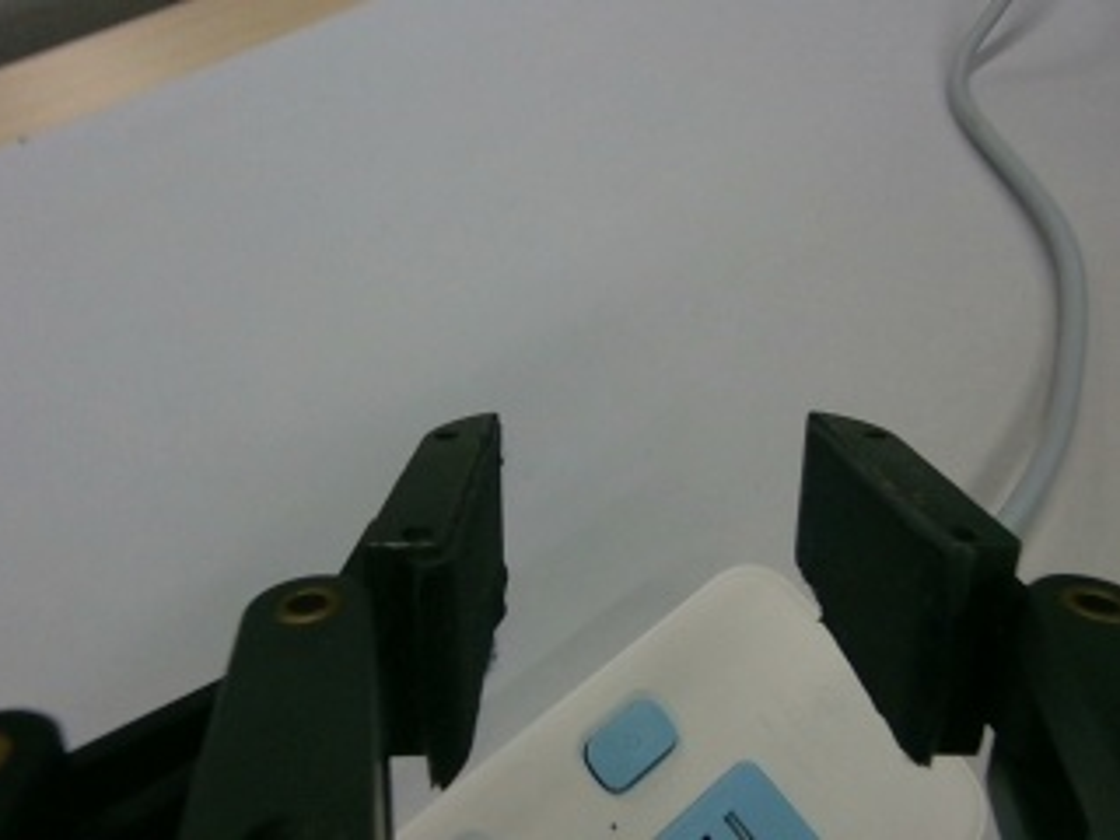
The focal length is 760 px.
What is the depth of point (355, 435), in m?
0.225
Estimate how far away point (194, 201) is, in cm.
28.1
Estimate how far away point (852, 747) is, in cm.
15.3
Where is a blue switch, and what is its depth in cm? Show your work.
Location: (635, 740)
Endpoints: (596, 778), (663, 711)
Span in the image = sqrt((663 - 596)**2 + (778 - 711)**2) = 95 px
True span ~ 1.9 cm
Depth = focal length * true span / span in the image = 760 * 1.9 / 95 = 15.2 cm
